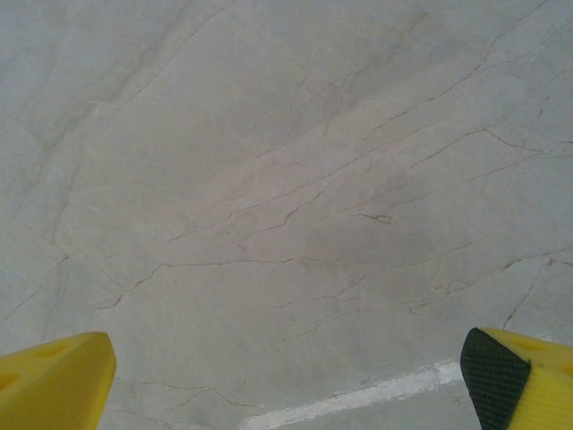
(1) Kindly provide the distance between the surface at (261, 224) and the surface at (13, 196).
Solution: 206 mm
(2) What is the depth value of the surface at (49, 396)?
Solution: 69 mm
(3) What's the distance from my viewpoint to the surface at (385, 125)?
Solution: 184 mm
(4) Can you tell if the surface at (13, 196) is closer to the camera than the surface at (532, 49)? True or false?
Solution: False
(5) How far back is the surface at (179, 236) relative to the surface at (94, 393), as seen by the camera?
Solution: 142 mm
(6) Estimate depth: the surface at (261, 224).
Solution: 208 mm
